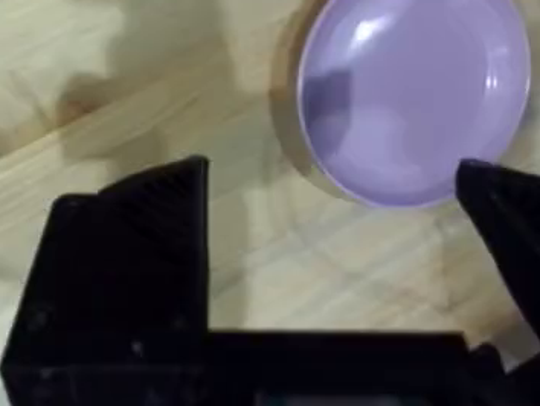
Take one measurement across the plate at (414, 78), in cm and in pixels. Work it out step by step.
True size: about 19.2 cm
Edge pixels: (272, 80), (530, 80)
Size in pixels = 530 - 272 = 258 px
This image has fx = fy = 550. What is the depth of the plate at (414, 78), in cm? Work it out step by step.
Depth = focal length * true size / size in pixels = 550 * 19.2 / 258 = 40.9 cm
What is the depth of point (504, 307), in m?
0.457
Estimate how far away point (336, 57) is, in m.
0.382
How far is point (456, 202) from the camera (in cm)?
42.7
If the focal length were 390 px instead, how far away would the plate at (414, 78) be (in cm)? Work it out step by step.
Depth = focal length * true size / size in pixels = 390 * 19.2 / 258 = 29.0 cm
